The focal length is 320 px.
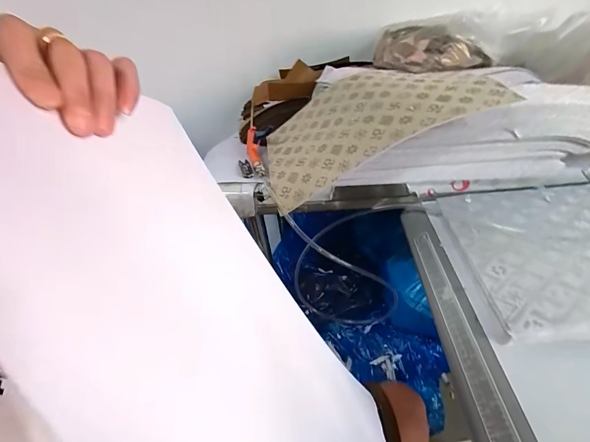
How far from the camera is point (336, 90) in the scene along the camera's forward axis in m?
0.65

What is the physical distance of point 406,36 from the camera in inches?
26.92

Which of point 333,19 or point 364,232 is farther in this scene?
point 364,232

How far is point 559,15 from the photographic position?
836 mm

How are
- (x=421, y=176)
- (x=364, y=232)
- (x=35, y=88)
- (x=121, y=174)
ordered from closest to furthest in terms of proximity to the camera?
(x=35, y=88) → (x=121, y=174) → (x=421, y=176) → (x=364, y=232)

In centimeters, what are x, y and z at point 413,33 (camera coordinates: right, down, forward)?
(24.7, -39.2, 66.2)

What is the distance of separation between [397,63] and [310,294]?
64.8cm

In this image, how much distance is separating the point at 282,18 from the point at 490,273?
20.78 inches

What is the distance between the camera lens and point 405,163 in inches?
21.87

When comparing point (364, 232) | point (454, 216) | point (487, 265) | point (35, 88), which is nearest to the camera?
point (35, 88)

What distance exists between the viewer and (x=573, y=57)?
2.197 ft

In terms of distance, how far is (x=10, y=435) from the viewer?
0.652 ft

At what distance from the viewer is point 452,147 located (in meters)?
0.54

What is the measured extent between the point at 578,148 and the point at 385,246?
0.57 m

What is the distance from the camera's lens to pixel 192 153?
346mm

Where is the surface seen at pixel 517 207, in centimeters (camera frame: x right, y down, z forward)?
(34.6, -2.2, 49.5)

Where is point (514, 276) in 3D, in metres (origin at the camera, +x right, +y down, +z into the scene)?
(0.268, 0.068, 0.388)

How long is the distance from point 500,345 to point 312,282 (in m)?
0.66

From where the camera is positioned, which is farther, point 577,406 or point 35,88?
point 577,406

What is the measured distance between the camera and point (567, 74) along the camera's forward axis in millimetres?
692

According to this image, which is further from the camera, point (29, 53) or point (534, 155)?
point (534, 155)

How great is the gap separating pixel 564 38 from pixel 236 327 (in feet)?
3.03

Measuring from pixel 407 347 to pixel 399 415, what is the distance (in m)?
0.49
